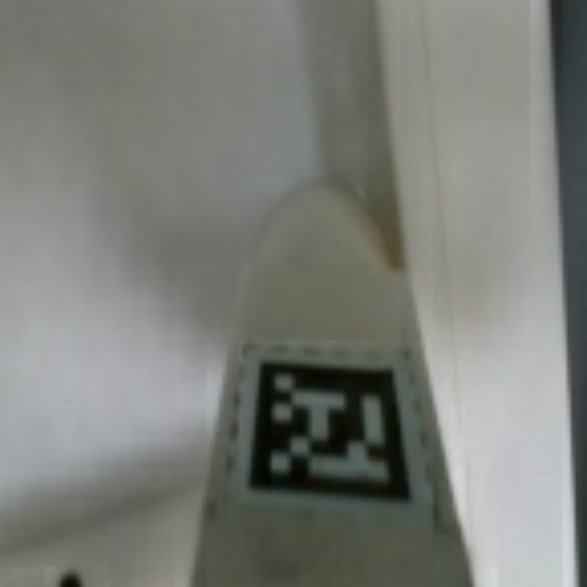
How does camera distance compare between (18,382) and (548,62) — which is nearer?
(548,62)

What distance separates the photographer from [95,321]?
5.73 inches

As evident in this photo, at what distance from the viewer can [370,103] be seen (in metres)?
0.133

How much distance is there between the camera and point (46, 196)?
140 millimetres

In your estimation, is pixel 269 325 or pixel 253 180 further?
pixel 253 180

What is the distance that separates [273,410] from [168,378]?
0.215 feet

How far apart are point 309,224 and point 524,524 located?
0.177 ft

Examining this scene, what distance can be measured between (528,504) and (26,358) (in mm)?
110

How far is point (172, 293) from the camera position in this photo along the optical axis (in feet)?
0.471

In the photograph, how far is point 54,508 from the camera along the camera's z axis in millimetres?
155

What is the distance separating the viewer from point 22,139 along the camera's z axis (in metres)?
0.138

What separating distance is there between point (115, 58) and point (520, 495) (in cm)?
9.5

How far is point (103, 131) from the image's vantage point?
13.7 centimetres

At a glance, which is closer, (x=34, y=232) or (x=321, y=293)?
(x=321, y=293)

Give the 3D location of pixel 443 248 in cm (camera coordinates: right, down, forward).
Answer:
(2.7, -0.4, 11.3)

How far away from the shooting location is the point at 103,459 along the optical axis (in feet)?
0.500

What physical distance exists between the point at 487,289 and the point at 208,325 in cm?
6.2

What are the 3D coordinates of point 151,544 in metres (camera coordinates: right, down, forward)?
(-0.032, 0.032, 0.144)

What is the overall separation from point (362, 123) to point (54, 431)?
82 millimetres

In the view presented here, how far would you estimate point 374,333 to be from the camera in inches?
4.00

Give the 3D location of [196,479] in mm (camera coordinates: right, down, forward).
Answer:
(-23, 25, 152)
